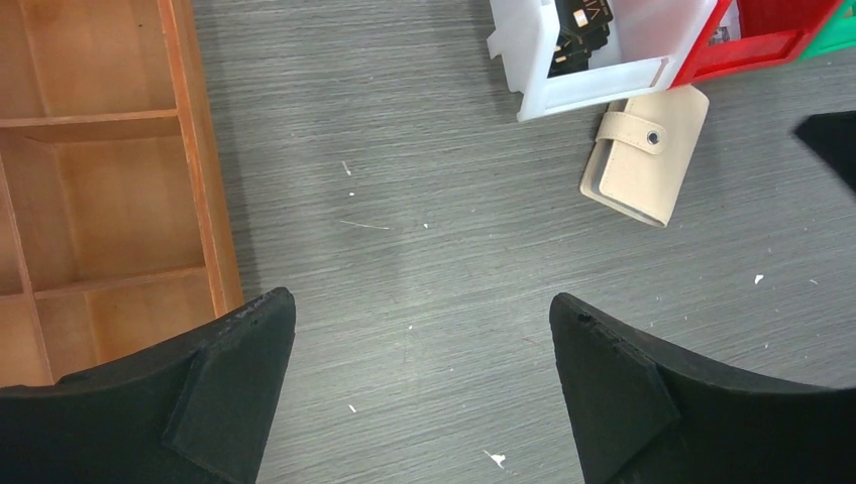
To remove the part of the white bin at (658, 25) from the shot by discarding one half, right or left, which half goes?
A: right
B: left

A

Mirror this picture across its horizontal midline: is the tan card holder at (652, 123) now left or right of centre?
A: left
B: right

B

